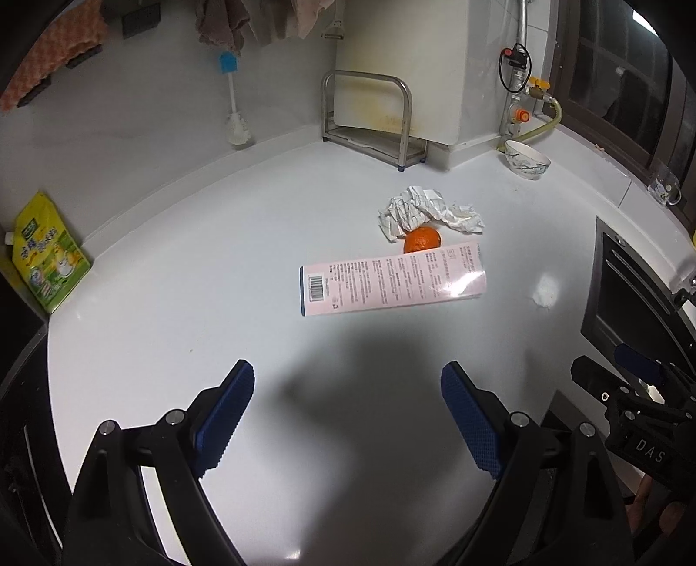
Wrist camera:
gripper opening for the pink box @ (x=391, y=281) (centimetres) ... 5
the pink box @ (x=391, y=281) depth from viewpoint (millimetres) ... 258
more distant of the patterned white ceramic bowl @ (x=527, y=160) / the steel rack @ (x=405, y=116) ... patterned white ceramic bowl
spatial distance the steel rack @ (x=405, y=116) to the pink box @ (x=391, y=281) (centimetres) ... 29
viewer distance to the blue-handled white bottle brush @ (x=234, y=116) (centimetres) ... 36
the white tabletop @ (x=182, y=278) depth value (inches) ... 11
